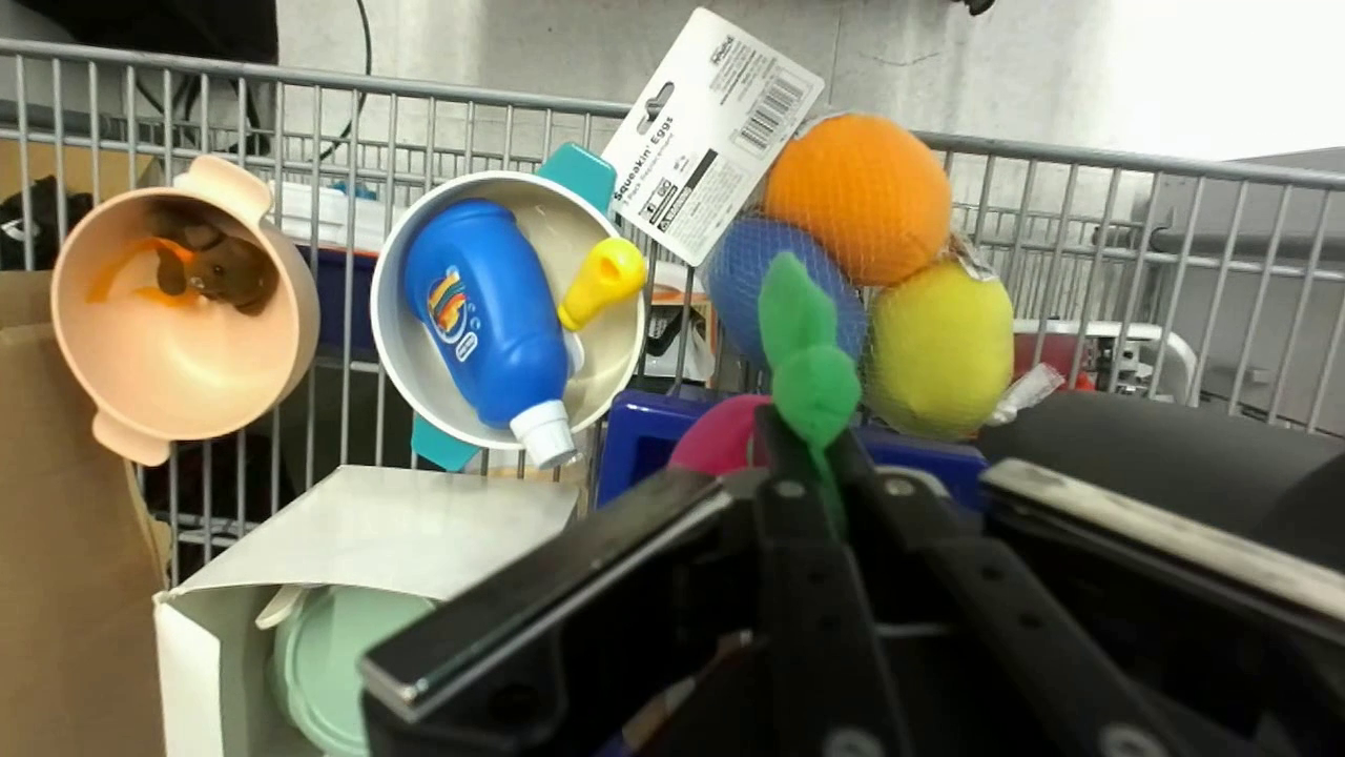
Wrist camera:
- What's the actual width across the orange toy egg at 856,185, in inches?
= 3.2
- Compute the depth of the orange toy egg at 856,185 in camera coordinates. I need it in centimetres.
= 33.1
